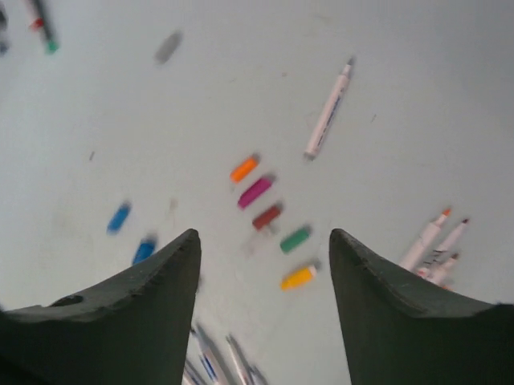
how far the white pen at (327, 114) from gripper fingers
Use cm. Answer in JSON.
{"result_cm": 23.7}
